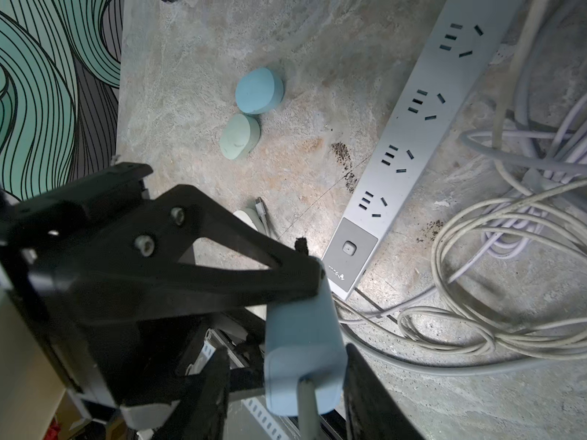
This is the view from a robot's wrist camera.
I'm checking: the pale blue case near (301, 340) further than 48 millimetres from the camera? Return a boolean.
true
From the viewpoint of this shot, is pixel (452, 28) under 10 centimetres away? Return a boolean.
false
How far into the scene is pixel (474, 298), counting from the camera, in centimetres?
23.5 centimetres
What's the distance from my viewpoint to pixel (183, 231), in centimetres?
11.1 centimetres
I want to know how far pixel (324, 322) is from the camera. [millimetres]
89 millimetres
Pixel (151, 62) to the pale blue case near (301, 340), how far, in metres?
0.495 metres
